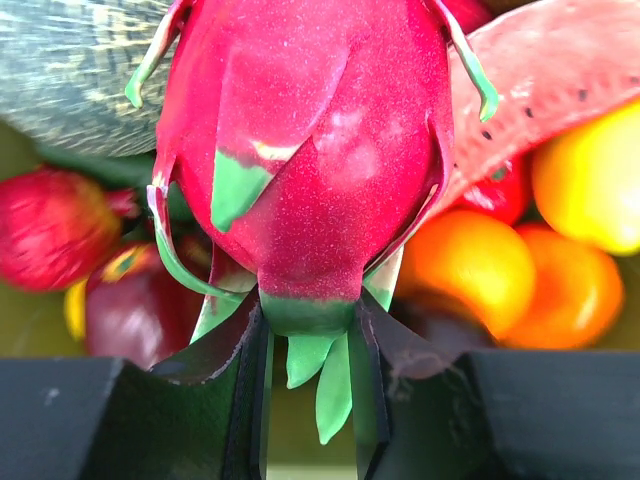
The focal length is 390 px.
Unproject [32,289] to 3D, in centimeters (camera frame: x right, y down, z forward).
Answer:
(-14.7, 2.4, 19.8)

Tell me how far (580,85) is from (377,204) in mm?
139

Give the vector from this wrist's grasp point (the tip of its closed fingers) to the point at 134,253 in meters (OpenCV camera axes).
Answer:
(-0.088, -0.013, 0.043)

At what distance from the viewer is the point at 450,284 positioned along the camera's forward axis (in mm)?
192

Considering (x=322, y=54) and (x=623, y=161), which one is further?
(x=623, y=161)

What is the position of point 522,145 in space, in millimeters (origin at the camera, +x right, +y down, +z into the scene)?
(93, -45, 180)

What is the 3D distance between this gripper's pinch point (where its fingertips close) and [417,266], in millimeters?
71

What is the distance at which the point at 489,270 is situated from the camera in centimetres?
18.9

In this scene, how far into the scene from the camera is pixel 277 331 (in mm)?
114

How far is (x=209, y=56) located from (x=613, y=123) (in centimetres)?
17.6

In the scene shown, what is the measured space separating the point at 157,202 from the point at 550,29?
0.175m

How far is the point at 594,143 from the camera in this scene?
0.569 feet

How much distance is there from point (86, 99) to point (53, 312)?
0.445 ft

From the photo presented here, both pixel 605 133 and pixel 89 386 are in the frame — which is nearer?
pixel 89 386

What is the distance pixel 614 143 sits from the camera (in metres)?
0.170

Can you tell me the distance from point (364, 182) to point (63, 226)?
17.6cm

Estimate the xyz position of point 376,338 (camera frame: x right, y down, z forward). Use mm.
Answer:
(13, 22, 89)

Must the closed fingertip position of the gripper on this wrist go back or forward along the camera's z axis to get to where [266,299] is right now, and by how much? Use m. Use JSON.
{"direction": "back", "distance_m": 0.042}

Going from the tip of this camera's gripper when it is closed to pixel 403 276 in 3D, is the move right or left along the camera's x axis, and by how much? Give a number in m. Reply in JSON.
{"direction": "right", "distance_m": 0.045}

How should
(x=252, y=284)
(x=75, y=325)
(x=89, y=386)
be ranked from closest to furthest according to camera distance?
(x=89, y=386)
(x=252, y=284)
(x=75, y=325)

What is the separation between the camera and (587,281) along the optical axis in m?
0.206

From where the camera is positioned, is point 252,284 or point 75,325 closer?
point 252,284

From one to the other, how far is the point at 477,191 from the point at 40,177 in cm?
22.6

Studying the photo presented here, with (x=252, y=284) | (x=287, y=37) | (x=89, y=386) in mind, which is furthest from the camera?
(x=252, y=284)

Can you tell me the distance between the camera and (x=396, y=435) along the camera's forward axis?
61 mm

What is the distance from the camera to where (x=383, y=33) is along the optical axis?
8.0 centimetres

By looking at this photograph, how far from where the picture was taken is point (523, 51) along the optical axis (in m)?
0.172
